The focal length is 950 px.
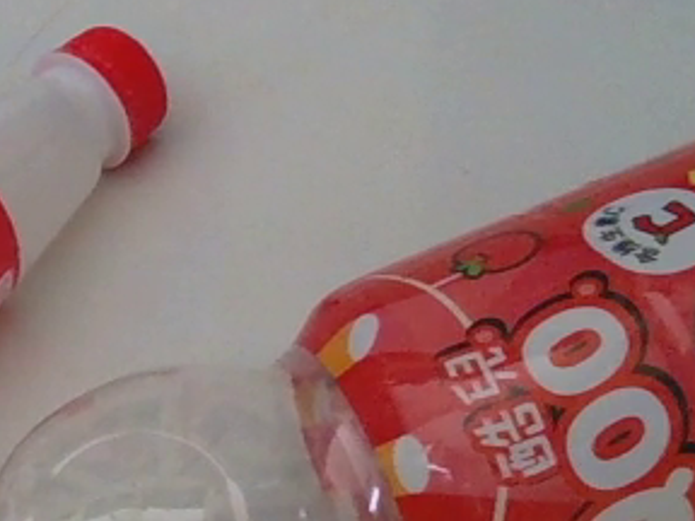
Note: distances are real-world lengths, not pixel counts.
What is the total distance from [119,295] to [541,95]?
11.5 centimetres

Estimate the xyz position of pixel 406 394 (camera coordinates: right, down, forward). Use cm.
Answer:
(0.7, 1.7, 12.2)

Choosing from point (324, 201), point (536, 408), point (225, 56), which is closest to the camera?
point (536, 408)

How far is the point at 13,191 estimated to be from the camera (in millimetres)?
189

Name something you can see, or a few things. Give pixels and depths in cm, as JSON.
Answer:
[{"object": "Qoo bottle", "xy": [486, 476], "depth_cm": 11.9}]

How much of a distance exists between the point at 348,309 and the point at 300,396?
0.045 ft

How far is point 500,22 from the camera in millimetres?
265

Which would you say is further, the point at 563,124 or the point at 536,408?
the point at 563,124

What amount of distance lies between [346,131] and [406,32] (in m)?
0.042

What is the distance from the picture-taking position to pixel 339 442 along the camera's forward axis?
0.407ft

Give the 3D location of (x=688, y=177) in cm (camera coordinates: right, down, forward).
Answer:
(4.8, -1.2, 14.2)

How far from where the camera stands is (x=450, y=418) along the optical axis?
4.75 inches

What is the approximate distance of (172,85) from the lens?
10.14 inches

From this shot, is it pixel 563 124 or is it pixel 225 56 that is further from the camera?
pixel 225 56

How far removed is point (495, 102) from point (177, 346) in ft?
0.335

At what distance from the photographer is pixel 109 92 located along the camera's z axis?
218mm

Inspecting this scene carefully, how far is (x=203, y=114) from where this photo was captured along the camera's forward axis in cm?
24.9

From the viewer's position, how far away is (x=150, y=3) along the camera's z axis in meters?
0.285
